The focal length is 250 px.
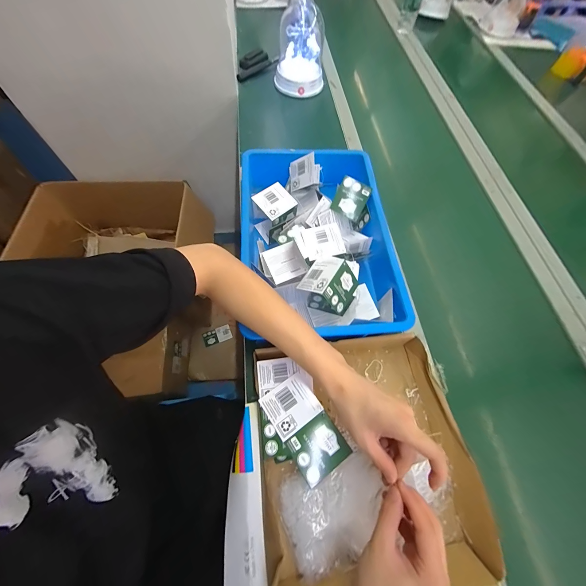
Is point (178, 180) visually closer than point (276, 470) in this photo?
No

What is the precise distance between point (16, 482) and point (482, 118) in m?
1.96

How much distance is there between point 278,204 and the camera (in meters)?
0.51

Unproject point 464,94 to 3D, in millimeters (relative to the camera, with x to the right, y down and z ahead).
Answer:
(875, -1013, 1302)

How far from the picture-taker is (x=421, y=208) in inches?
52.55

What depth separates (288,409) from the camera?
14.14 inches

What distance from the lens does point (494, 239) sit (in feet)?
3.51

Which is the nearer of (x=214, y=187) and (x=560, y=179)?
(x=214, y=187)

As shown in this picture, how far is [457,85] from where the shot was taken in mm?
1287

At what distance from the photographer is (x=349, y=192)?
51.5 centimetres

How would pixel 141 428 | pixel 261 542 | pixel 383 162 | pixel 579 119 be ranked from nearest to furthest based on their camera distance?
pixel 261 542, pixel 141 428, pixel 579 119, pixel 383 162

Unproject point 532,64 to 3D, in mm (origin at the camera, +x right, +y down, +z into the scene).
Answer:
(1023, -979, 1090)

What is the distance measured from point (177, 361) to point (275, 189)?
0.82 meters

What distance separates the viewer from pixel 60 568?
0.30 metres

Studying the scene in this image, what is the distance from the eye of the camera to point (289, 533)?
33.2 cm

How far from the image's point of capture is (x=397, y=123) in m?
1.46

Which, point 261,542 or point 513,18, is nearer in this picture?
point 261,542

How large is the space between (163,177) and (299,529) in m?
1.11

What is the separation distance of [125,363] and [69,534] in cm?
64.3

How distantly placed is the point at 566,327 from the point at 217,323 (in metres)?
1.17

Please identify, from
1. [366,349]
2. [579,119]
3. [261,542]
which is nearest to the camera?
[261,542]

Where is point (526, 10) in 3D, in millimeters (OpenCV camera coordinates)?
(973, -1174, 1060)

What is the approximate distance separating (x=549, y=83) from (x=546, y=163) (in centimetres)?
47.2
